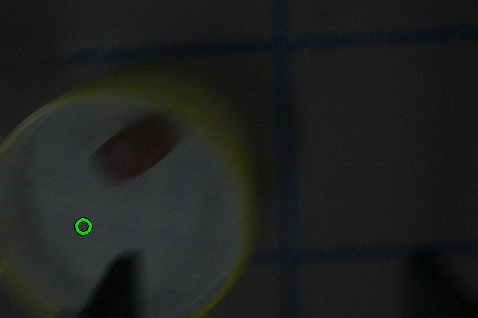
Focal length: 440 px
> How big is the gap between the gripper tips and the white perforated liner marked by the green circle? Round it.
The distance separating the white perforated liner marked by the green circle from the fingertips is 29 centimeters.
